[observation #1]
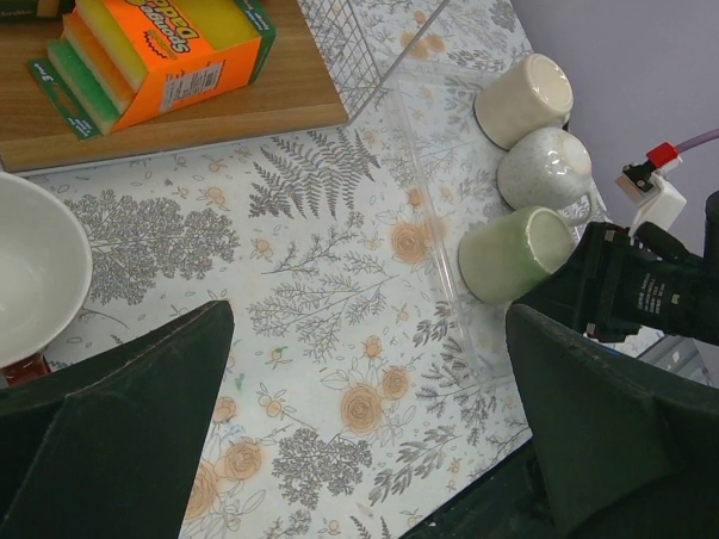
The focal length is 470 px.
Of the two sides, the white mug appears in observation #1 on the right.
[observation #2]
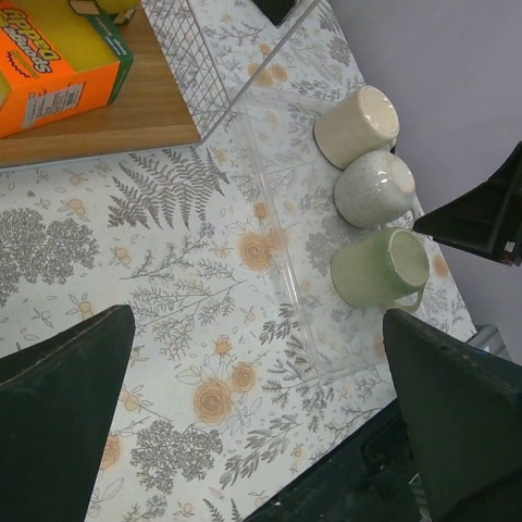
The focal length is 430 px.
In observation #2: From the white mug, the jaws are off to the left as seen in the photo.
